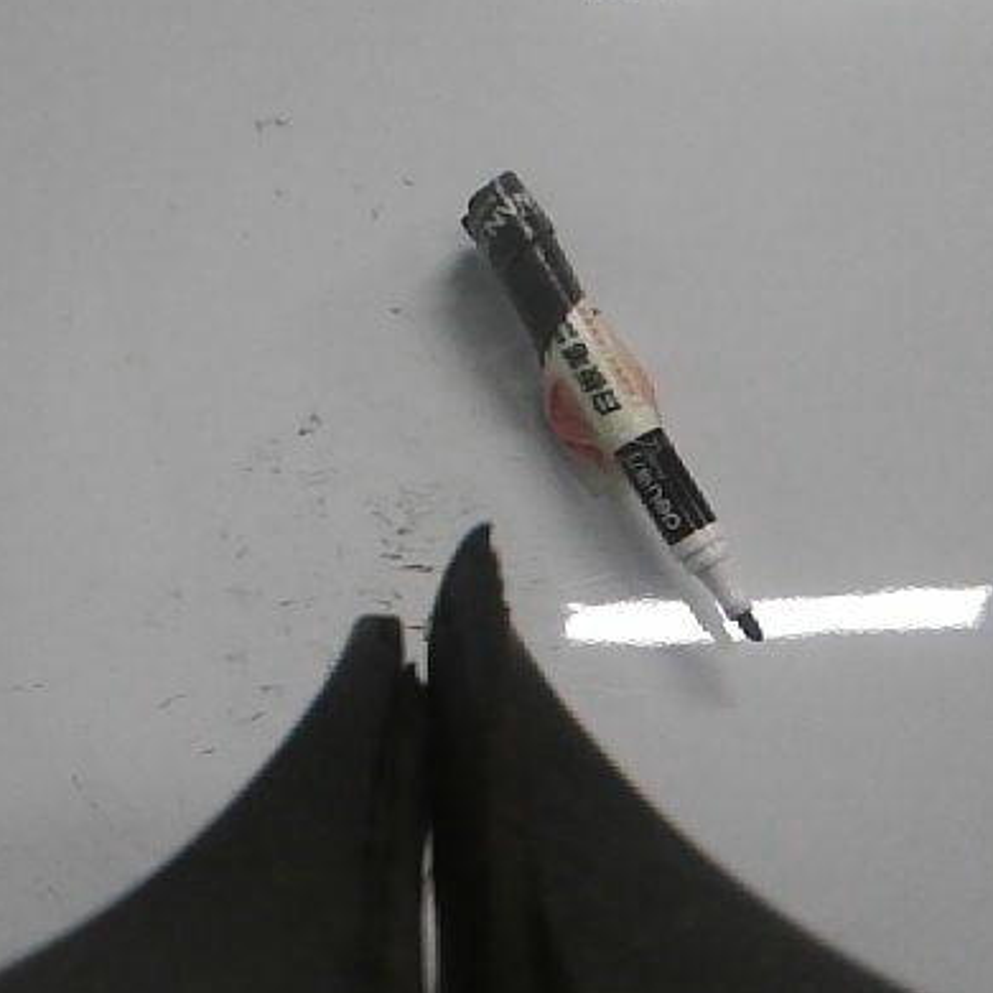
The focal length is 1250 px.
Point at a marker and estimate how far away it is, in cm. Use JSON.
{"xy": [597, 385], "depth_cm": 32.4}
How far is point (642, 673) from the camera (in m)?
0.332
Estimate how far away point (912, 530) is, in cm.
33.8
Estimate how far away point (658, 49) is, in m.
0.370
